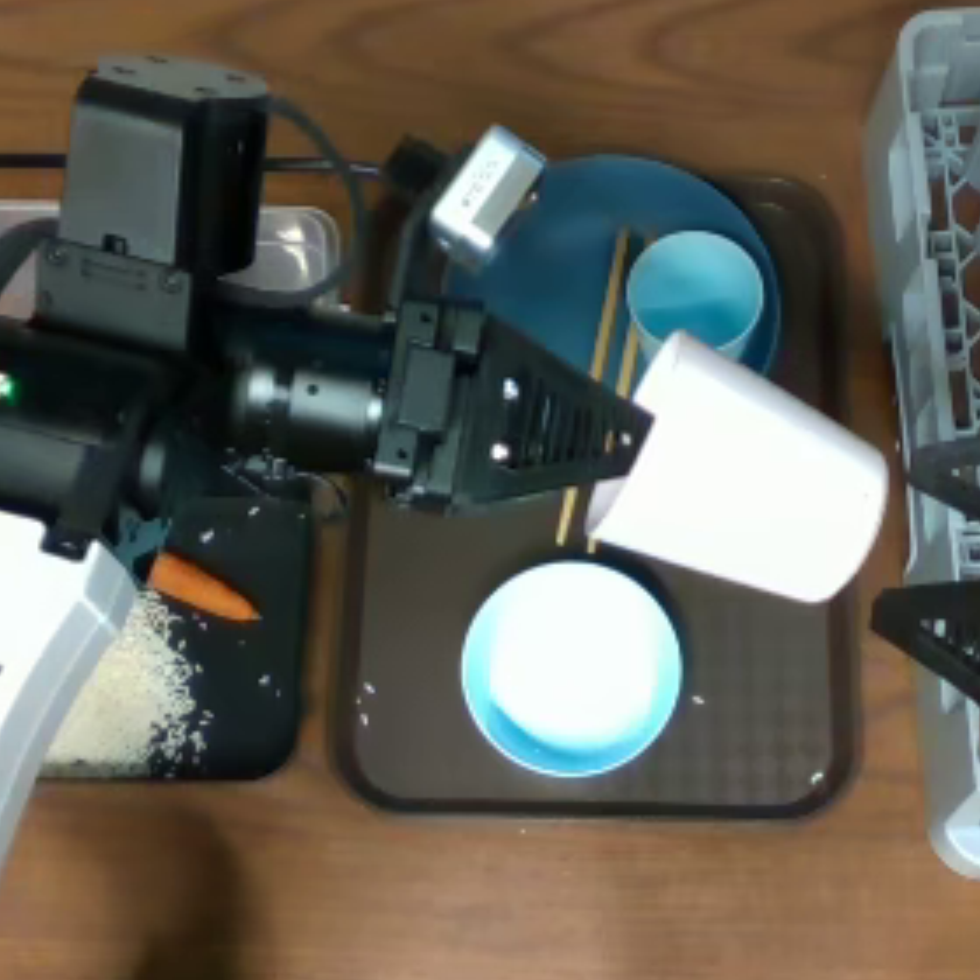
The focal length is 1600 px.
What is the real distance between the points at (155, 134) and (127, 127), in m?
0.009
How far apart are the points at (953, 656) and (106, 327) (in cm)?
28.4
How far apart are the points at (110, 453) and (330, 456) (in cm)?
10.0
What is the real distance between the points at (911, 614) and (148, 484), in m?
0.24
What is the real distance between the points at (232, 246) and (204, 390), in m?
0.06
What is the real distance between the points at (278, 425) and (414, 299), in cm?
6.6
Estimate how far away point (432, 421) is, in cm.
54.7
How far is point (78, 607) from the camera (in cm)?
44.5
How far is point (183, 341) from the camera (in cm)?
49.9
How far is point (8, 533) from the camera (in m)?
0.44
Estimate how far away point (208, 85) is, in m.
0.50
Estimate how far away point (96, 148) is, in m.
0.48
